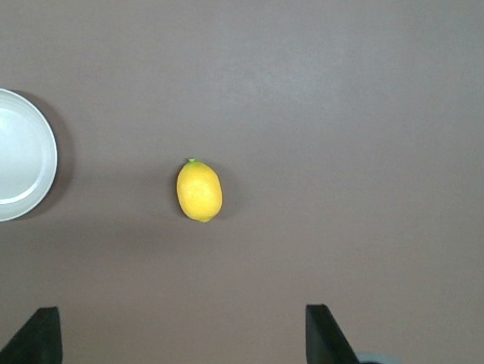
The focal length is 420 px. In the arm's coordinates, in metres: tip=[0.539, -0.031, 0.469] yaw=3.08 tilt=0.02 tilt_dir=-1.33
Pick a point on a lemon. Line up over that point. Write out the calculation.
Lemon: at (198, 190)
Spot straight below the gripper: (202, 172)
Gap right in the image ≈ -0.006 m
Gap up in the image ≈ -0.023 m
Image right, in the arm's axes = (cos(yaw), sin(yaw)) = (cos(3.08), sin(3.08)) = (-0.998, 0.062)
Image up, in the arm's axes = (-sin(yaw), cos(yaw)) = (-0.062, -0.998)
Move = gap right × image right + gap up × image up = -0.006 × (-0.998, 0.062) + (-0.023) × (-0.062, -0.998) = (0.007, 0.023) m
Goal = tip + move = (0.539, -0.031) + (0.007, 0.023) = (0.546, -0.008) m
Distance to move = √(0.007² + 0.023²) = 0.024 m
Lined up already (within 0.02 m)? 0.024 ≥ 0.02, so no
